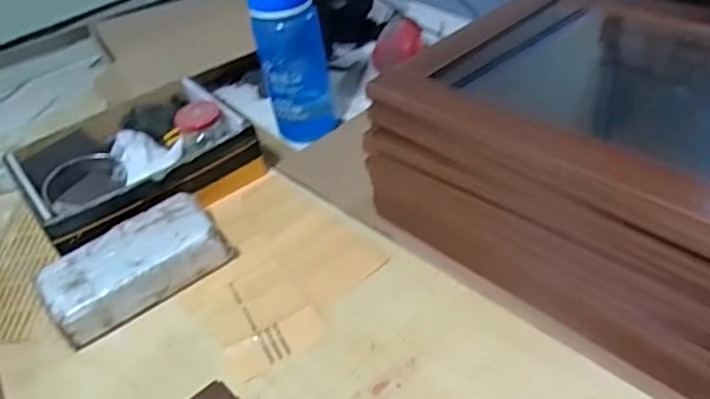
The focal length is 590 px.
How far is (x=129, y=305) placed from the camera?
28.04 inches

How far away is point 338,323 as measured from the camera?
0.677 m

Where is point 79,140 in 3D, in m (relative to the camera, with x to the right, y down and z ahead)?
(-0.416, -0.089, 0.907)

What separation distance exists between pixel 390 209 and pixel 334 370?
0.787ft

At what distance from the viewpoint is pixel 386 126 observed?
0.681 meters

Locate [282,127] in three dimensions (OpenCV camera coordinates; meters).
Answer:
(-0.122, -0.122, 1.013)

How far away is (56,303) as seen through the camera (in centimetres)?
68.5

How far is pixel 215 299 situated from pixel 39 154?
0.364 metres

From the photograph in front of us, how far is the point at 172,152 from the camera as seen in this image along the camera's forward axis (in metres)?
0.879

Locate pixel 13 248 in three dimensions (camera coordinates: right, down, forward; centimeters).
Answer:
(-48.9, 7.0, 86.5)

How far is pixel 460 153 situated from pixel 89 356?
0.476m

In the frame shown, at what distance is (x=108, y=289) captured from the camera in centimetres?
68.8

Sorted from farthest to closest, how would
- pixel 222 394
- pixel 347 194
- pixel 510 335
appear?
pixel 347 194 → pixel 510 335 → pixel 222 394

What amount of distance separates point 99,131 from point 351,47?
0.542m

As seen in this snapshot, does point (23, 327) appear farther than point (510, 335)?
Yes

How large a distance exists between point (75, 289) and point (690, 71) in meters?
0.775

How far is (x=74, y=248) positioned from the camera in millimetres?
759

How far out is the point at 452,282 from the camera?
26.95 inches

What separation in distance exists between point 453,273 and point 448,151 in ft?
0.527

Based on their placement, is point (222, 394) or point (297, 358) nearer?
point (222, 394)

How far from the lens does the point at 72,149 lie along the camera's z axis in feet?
2.953

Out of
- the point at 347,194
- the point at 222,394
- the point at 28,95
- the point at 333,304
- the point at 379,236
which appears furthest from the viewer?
the point at 28,95
